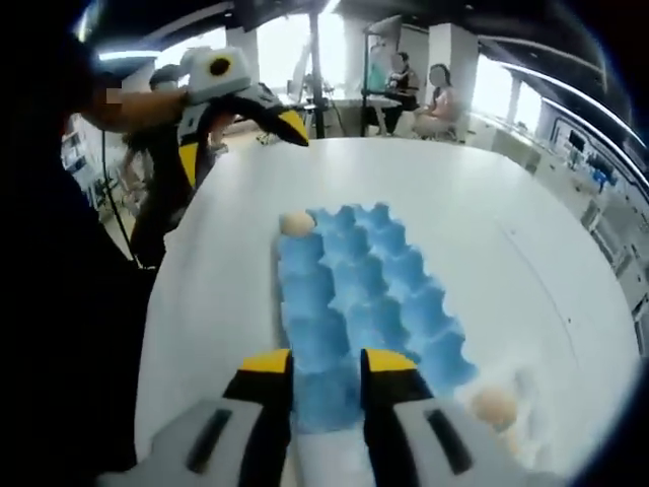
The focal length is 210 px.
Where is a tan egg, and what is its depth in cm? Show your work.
Pixel: (298, 223)
Edge pixels: (280, 223), (314, 223)
Apparent size = 314 − 280 = 34 px
True size ≈ 3.9 cm
Distance from the camera = focal length × true size ÷ apparent size = 210 × 3.9 ÷ 34 = 24.1 cm
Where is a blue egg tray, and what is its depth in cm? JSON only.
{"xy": [357, 289], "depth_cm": 19.0}
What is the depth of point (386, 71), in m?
1.226
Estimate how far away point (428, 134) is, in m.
1.792
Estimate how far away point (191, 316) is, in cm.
19.6
